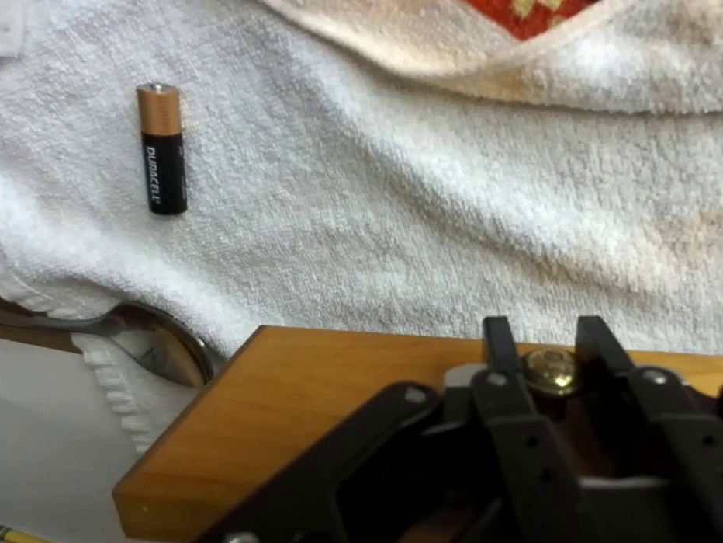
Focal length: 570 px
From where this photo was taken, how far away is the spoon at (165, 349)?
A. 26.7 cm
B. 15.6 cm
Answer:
A. 26.7 cm
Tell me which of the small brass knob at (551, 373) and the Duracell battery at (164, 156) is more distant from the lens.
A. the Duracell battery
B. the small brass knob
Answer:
A. the Duracell battery
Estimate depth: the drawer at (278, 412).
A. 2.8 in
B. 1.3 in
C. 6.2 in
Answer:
C. 6.2 in
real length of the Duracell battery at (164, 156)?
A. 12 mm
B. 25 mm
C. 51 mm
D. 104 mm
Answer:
C. 51 mm
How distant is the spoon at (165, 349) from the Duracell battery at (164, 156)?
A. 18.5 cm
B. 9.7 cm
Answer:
B. 9.7 cm
